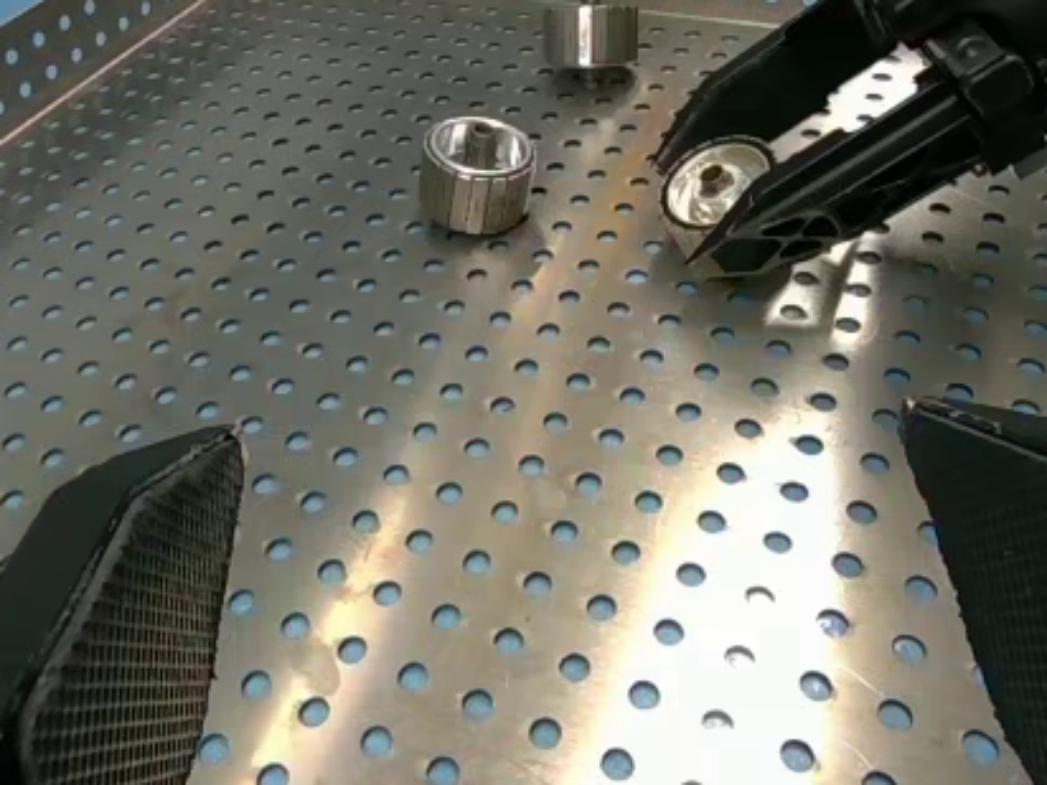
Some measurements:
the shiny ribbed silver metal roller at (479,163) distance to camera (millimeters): 347
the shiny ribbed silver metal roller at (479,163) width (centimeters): 3.7
